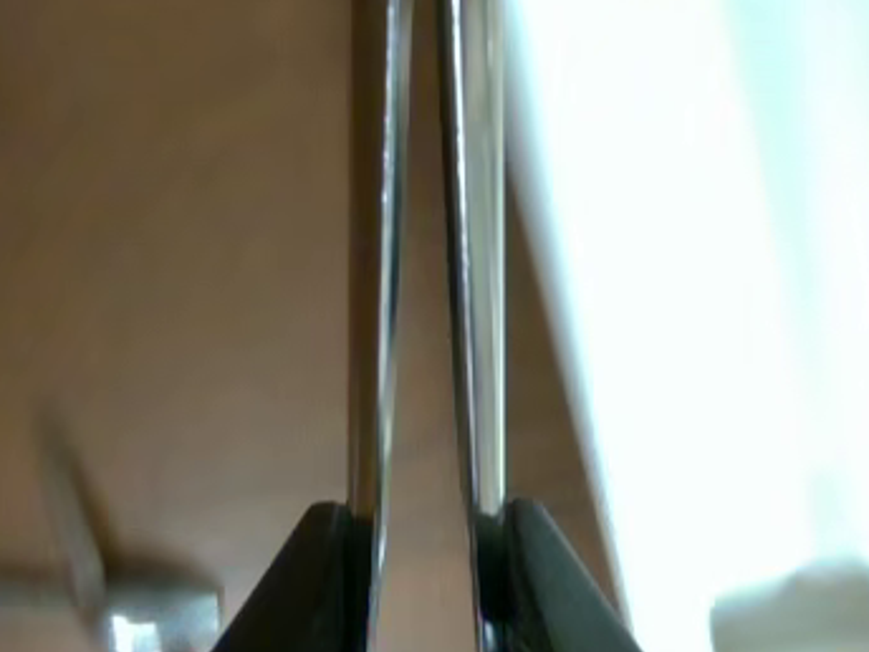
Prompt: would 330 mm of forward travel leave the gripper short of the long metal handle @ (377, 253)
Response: no

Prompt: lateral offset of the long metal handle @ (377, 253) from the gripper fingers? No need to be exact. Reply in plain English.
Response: Close to 17 mm left.

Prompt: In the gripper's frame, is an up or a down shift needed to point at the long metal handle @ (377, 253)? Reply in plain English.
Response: It's down.

